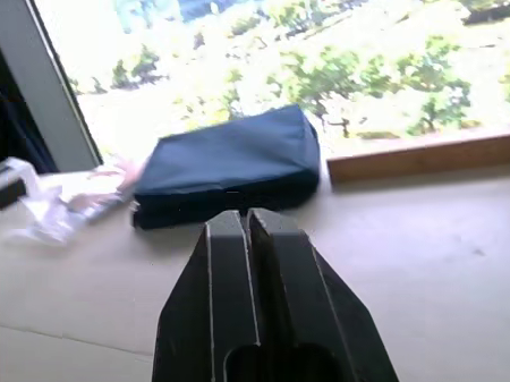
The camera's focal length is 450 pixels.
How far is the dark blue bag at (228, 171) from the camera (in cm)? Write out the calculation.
Real span ≈ 22.5 cm
Edges: (134, 195), (319, 149)
Apparent span = √((319 - 134)² + (195 - 149)²) = 191 px
Depth = focal length × real span / apparent span = 450 × 22.5 / 191 = 53.0 cm
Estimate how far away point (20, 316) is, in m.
0.463
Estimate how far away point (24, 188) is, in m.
0.759
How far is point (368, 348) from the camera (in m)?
0.063
